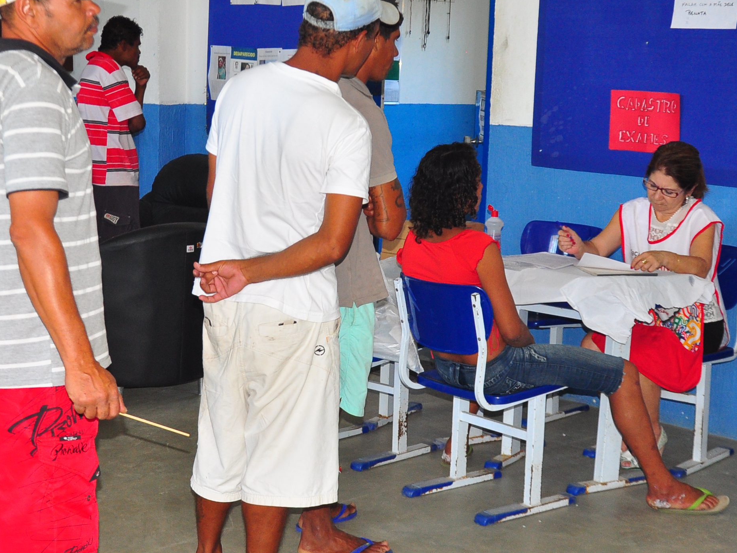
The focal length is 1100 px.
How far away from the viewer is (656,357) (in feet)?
13.3

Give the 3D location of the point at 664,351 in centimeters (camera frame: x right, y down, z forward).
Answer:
(105, 27, 403)

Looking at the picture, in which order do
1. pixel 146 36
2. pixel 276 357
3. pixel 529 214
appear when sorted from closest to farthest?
pixel 276 357 < pixel 529 214 < pixel 146 36

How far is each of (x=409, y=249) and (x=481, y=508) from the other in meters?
0.93

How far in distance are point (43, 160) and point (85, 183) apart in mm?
184

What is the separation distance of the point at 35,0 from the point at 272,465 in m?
1.25

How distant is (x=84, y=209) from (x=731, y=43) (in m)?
3.25

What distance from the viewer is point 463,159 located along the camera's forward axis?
11.7ft

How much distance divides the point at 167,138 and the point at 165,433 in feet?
9.07

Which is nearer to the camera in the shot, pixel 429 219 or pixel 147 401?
pixel 429 219

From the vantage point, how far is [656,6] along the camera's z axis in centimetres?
478

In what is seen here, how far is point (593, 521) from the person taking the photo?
3.76 meters

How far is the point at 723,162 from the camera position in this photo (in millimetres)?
4667

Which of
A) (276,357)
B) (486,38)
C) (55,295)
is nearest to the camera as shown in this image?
(55,295)

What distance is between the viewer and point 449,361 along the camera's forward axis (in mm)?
3800

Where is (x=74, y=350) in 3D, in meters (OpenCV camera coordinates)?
(-0.55, 0.14, 2.03)

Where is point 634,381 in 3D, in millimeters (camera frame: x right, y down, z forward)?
(909, 361, 3853)

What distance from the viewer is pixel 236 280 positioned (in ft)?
8.56

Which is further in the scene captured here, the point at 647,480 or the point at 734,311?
the point at 734,311

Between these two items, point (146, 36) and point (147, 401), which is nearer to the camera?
point (147, 401)

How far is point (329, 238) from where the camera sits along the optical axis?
8.54 feet

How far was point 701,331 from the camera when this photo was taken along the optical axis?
4036 millimetres

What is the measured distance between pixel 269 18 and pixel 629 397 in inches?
136
